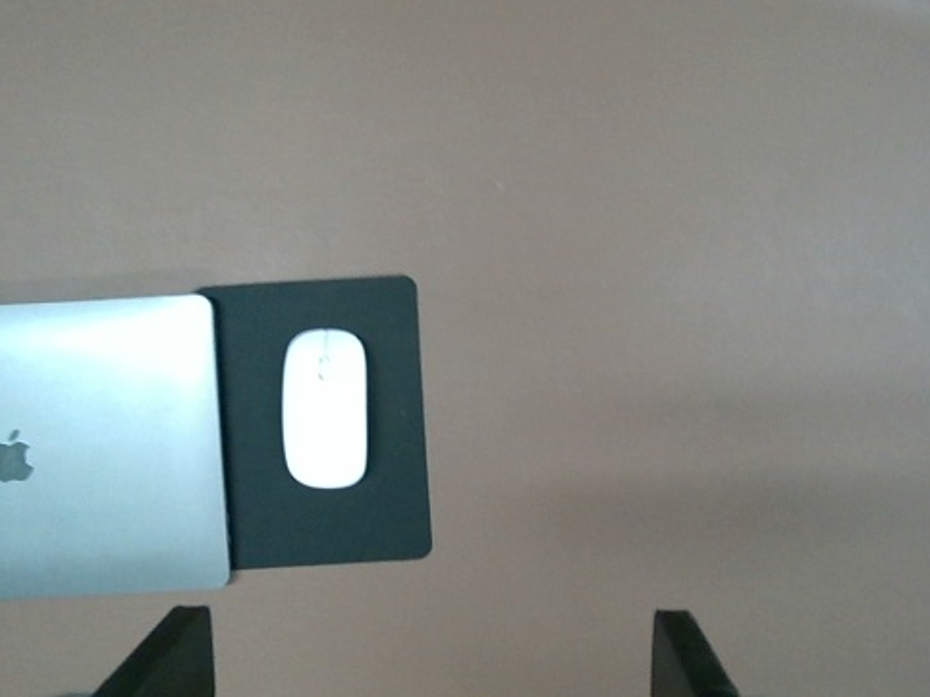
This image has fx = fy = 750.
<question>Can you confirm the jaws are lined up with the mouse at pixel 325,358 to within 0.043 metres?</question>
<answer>No</answer>
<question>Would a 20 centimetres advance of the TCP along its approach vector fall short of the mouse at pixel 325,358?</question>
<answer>Yes</answer>
